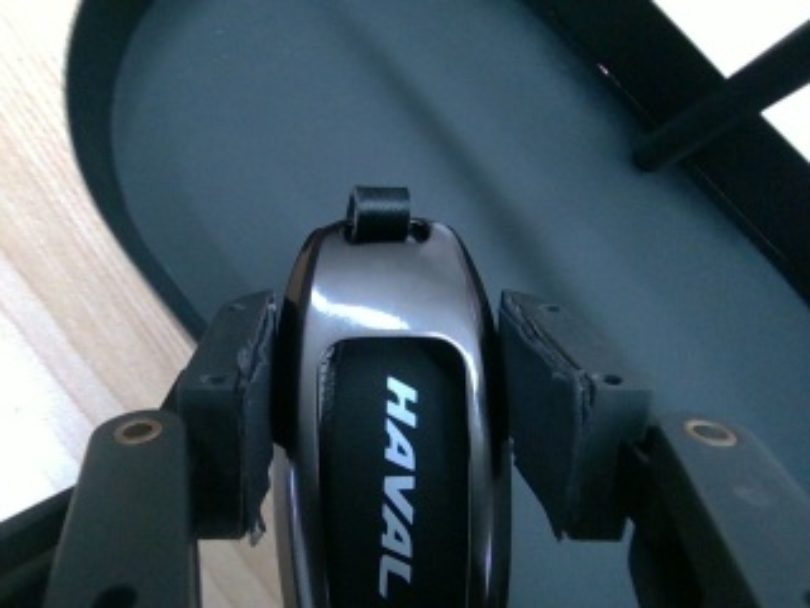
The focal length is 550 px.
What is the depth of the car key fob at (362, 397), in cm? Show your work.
True span: about 3.6 cm
Edge pixels: (277, 397), (494, 397)
Apparent span = 494 - 277 = 217 px
Depth = focal length * true span / apparent span = 550 * 3.6 / 217 = 9.1 cm
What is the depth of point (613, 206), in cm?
17.5
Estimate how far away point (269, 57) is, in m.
0.181
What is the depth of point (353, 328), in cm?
9.1
